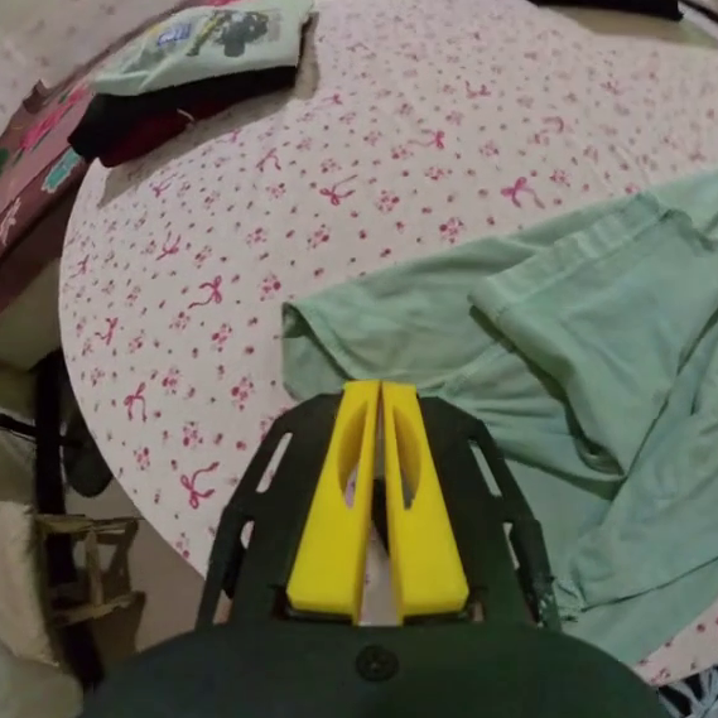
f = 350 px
### Can you tell if pixel 622,617 is more than 290 mm away from the camera? True or false?
False.

### Depth reading at pixel 483,338? A rough figure will do. Answer in a sentence.
Pixel 483,338 lies at roughly 213 mm from the camera.

### Camera distance of pixel 218,133? A rough figure will do. Answer in a sentence.
In camera coordinates, pixel 218,133 has a depth of 378 mm.

### farther from camera: pixel 164,170 than pixel 554,420? True or false?
True.

### Distance, pixel 622,617 to pixel 483,338? A rough figure will do. Answer in a sentence.
Going straight from pixel 622,617 to pixel 483,338 covers 187 mm.

